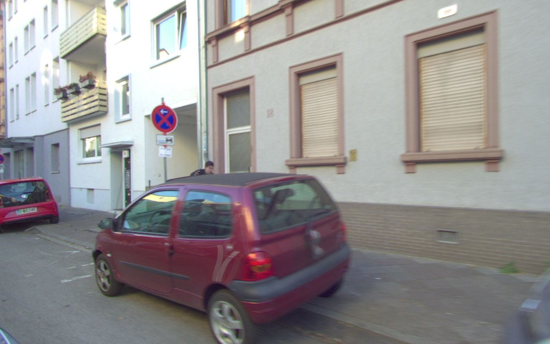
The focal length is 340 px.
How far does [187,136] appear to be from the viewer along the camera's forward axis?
12.5 m

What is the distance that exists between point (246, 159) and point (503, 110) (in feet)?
18.7

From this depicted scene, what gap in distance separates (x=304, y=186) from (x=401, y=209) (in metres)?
2.77

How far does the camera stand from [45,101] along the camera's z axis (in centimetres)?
1806

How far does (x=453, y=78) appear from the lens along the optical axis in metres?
5.23

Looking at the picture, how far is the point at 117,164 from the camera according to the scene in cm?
1310

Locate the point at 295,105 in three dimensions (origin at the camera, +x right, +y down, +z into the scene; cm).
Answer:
(44, -134, 714)

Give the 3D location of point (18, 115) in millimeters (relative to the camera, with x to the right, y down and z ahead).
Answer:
(-15984, -3433, 21843)

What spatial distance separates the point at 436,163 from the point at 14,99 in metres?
25.7

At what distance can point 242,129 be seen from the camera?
846 centimetres

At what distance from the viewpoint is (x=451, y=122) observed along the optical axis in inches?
207

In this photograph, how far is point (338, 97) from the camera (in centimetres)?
641

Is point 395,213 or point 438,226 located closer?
point 438,226

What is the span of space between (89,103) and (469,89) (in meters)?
15.0

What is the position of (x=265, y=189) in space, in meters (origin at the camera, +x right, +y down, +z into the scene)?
(-0.07, 0.15, 2.94)

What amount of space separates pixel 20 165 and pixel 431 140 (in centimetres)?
2375

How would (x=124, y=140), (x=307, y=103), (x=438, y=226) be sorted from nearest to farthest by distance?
(x=438, y=226), (x=307, y=103), (x=124, y=140)

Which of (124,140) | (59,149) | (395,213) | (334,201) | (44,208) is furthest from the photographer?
(59,149)

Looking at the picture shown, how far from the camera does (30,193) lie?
33.6ft

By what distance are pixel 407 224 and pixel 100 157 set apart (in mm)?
12648

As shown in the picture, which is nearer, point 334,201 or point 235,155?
point 334,201

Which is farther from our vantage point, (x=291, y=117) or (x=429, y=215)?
(x=291, y=117)

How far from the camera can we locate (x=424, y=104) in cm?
551
